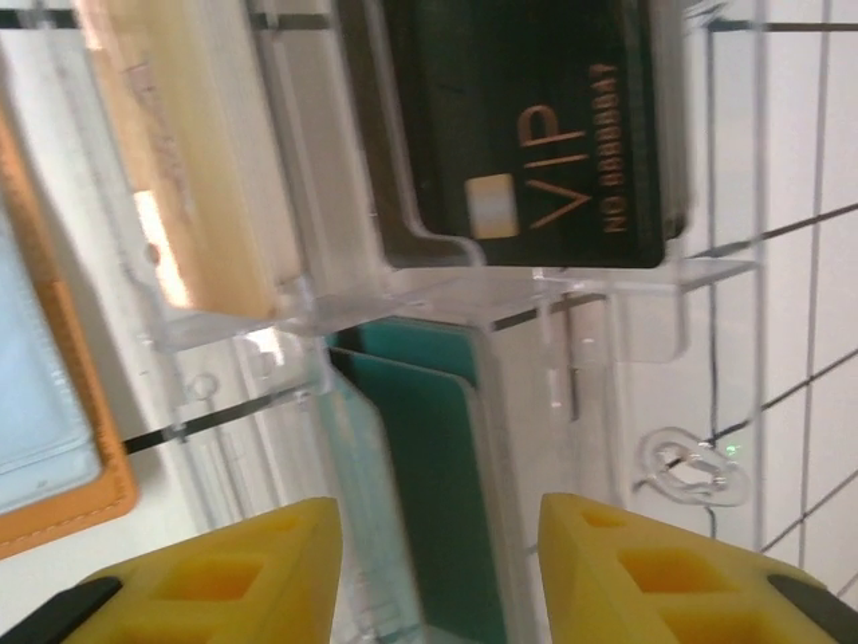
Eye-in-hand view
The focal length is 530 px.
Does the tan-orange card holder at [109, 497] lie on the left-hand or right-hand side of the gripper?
Left

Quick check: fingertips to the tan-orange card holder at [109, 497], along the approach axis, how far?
1 in

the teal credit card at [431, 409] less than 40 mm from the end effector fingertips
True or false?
True

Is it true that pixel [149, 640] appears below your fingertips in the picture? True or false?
True

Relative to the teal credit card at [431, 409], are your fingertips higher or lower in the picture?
Lower

